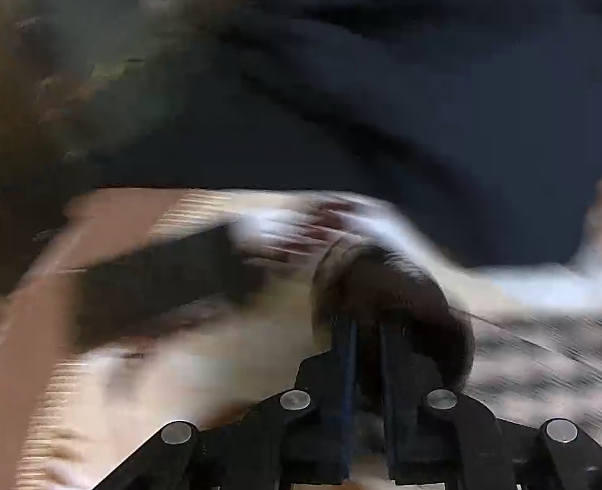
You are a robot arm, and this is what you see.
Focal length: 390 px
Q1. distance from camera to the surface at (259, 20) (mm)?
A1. approximately 305 mm

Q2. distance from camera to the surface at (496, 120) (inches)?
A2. approximately 7.7 in

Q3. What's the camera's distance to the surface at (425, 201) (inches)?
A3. approximately 8.8 in

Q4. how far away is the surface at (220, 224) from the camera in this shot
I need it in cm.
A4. approximately 29.2 cm

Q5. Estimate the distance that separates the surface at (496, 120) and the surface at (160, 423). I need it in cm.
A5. approximately 26.8 cm

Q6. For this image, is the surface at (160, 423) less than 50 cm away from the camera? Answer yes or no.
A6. yes

